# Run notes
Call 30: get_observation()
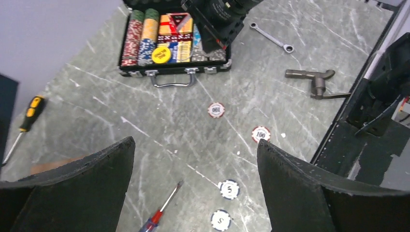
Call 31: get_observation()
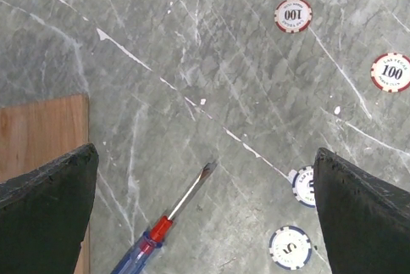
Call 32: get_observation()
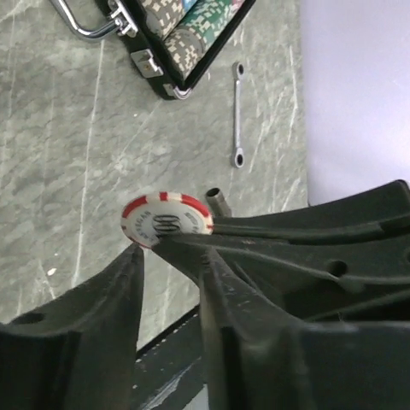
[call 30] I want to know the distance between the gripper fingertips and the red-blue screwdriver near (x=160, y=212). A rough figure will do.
approx. 14 in
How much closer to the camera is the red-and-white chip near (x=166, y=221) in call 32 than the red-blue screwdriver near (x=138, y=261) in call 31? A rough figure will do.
9 in
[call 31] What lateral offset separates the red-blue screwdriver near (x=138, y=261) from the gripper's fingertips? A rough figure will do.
left: 3 in
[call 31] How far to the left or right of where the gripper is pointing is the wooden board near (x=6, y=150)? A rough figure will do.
left: 10 in
